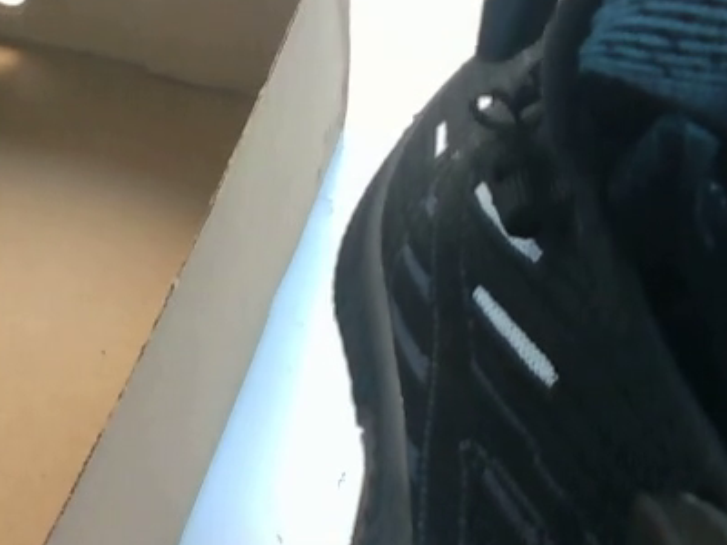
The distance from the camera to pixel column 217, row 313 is 0.371 m.
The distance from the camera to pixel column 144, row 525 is 0.353 m.
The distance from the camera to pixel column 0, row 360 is 0.448 m.
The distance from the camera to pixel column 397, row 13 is 0.559 m.
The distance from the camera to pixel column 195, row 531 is 0.410 m.
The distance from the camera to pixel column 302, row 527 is 0.411 m.
